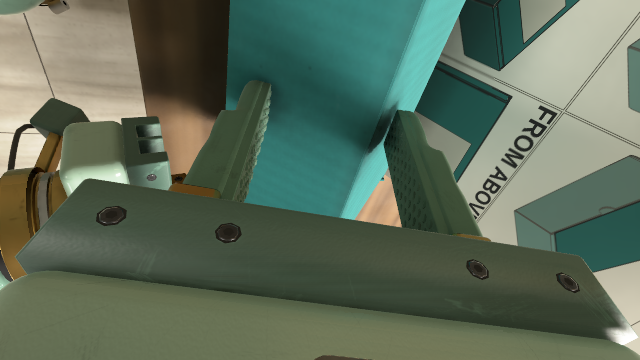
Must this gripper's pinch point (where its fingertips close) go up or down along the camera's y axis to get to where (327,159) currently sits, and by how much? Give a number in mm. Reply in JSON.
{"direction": "down", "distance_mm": 21}

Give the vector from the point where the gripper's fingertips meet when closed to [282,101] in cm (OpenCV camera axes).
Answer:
(-2.2, -0.5, -0.7)

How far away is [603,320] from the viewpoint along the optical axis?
0.063 metres

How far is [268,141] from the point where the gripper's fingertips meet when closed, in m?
0.034

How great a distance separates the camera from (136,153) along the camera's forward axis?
6.60 inches

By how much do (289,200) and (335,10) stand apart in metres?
0.096

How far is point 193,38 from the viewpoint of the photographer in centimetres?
25.8

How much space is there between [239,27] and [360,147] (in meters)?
0.071

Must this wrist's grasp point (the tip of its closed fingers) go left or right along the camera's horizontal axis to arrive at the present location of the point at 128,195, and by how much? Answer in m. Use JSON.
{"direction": "left", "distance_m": 0.042}

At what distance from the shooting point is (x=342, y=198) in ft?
0.519

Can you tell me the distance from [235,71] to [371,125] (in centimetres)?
6.6

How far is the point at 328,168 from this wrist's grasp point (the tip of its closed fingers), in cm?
2.5

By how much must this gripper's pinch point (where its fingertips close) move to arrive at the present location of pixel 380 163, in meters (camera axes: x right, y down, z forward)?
(0.035, 0.019, 0.062)

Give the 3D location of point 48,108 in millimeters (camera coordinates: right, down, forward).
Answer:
(-185, -49, 220)

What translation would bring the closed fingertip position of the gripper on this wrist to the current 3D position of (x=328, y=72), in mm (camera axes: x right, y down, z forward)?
(-2, -12, -23)

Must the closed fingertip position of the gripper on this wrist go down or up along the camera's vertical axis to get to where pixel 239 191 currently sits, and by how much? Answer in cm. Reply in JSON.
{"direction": "down", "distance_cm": 3.3}

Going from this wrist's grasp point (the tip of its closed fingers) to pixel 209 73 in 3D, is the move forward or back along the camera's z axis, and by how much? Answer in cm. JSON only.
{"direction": "forward", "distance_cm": 13.0}

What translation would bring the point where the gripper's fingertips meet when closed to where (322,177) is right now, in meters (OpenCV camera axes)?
(-0.004, 0.029, 0.006)

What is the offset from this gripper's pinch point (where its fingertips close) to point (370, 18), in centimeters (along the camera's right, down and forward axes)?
(1.2, -2.5, -4.0)

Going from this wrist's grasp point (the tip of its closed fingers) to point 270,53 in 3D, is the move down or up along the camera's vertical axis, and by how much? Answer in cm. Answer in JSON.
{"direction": "up", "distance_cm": 2.2}
